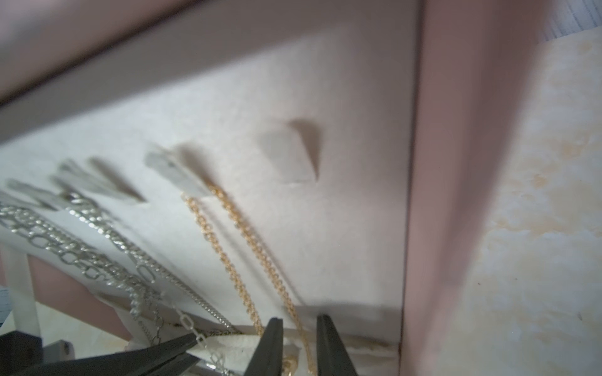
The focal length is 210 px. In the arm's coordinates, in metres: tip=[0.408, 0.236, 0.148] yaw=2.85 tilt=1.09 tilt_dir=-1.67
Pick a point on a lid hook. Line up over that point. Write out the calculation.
Lid hook: pixel (178, 172)
Going straight down, the gripper lands at: (299, 320)
Offset right in the picture ≈ -0.008 m
Offset up in the picture ≈ 0.025 m
Picture right, in the arm's axes = (cos(yaw), sin(yaw)) = (cos(2.85), sin(2.85)) = (-0.958, 0.287)
Picture up, in the arm's axes = (-sin(yaw), cos(yaw)) = (-0.287, -0.958)
Move = offset right × picture right + offset up × picture up = -0.008 × (-0.958, 0.287) + 0.025 × (-0.287, -0.958) = (0.000, -0.026) m
Goal = tip + move = (0.408, 0.236) + (0.000, -0.026) = (0.408, 0.210) m
Length of the move = √(0.000² + (-0.026)²) = 0.026 m
Lined up already (within 0.02 m)? 0.026 ≥ 0.02, so no
